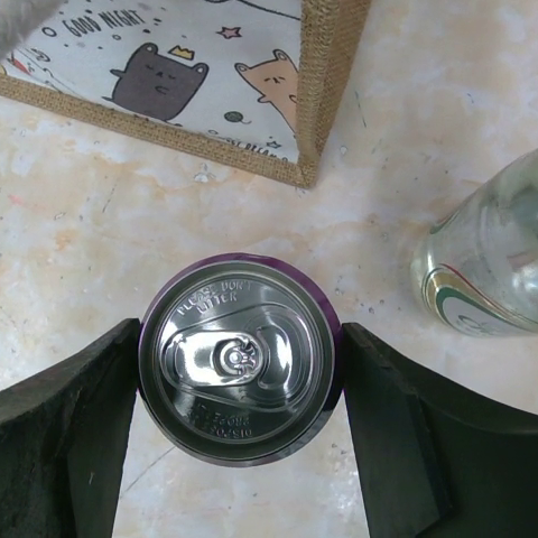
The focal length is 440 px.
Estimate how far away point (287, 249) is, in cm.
24.7
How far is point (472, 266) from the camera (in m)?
0.156
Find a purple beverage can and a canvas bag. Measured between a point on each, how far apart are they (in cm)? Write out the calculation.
Purple beverage can: pixel (240, 367), depth ≈ 12.2 cm
Canvas bag: pixel (235, 83), depth ≈ 19.0 cm
Gap across the image ≈ 10.8 cm
Depth gap = 19.0 - 12.2 = 6.8 cm
Distance = sqrt(gap across the image^2 + depth gap^2) = sqrt(10.8^2 + 6.8^2) = 12.8 cm
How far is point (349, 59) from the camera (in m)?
0.259
